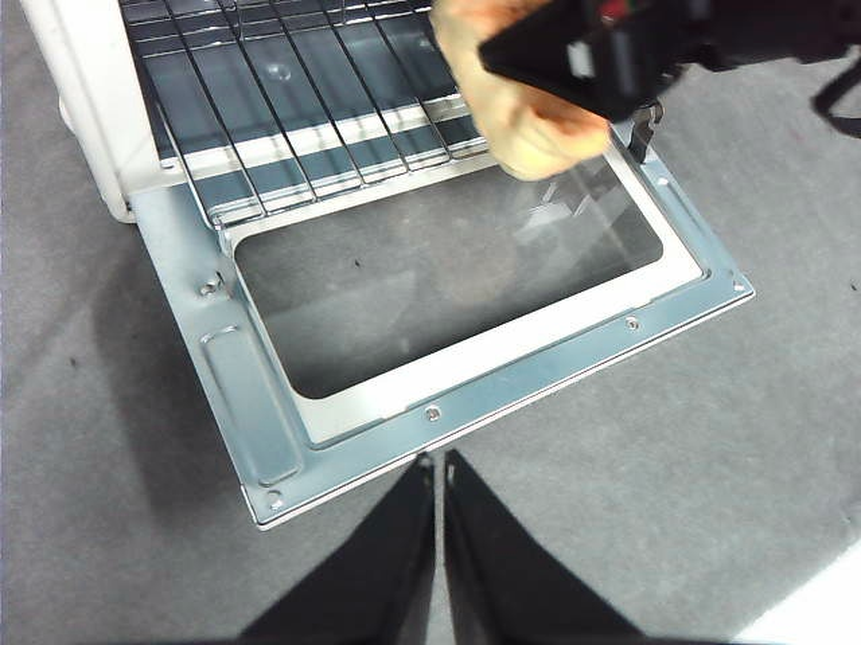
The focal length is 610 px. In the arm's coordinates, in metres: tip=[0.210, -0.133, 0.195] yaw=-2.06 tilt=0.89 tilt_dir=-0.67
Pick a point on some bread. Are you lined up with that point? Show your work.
Bread: at (518, 113)
Where the gripper would land if lowered vertically: (363, 562)
Gap right in the picture ≈ 0.049 m
Gap up in the picture ≈ 0.176 m
Picture right, in the arm's axes = (cos(yaw), sin(yaw)) = (cos(-2.06), sin(-2.06)) = (-0.470, -0.883)
Picture up, in the arm's axes = (-sin(yaw), cos(yaw)) = (0.883, -0.470)
Move = gap right * picture right + gap up * picture up = 0.049 * (-0.470, -0.883) + 0.176 * (0.883, -0.470) = (0.132, -0.126) m
Goal = tip + move = (0.210, -0.133) + (0.132, -0.126) = (0.342, -0.259) m
Length of the move = sqrt(0.132^2 + (-0.126)^2) = 0.182 m
Lined up (within 0.02 m)? 0.182 >= 0.02, so no
